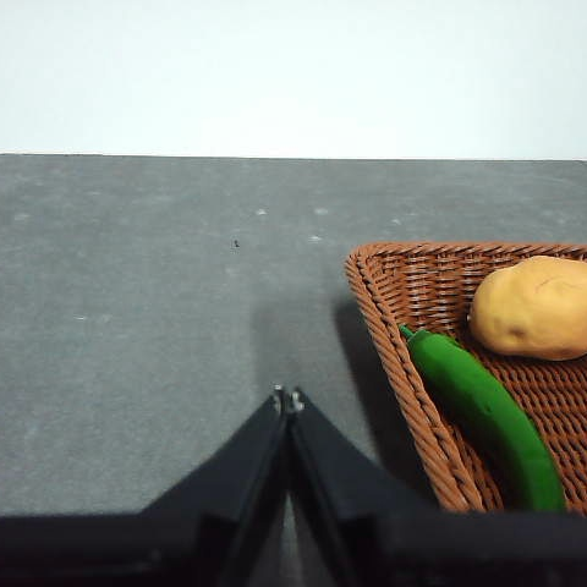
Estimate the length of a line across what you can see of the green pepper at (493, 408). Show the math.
Physical size ≈ 3.1 cm
Endpoints: (463, 432), (510, 396)
Apparent size = √((510 − 463)² + (432 − 396)²) = 59 px
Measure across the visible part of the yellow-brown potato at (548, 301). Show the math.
Physical size ≈ 6.4 cm
Endpoints: (542, 357), (553, 257)
Apparent size = √((553 − 542)² + (357 − 257)²) = 101 px
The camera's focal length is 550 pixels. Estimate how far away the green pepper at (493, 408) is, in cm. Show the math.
Depth = focal length × physical size / apparent size = 550 × 3.1 / 59 = 28.9 cm
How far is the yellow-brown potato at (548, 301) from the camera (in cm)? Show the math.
Depth = focal length × physical size / apparent size = 550 × 6.4 / 101 = 34.9 cm
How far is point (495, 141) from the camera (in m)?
0.798
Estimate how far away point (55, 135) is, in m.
0.721
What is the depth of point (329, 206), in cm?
61.6
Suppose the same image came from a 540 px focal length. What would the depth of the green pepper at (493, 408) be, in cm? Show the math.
Depth = focal length × physical size / apparent size = 540 × 3.1 / 59 = 28.4 cm
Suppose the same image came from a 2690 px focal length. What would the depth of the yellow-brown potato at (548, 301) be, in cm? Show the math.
Depth = focal length × physical size / apparent size = 2690 × 6.4 / 101 = 170.5 cm
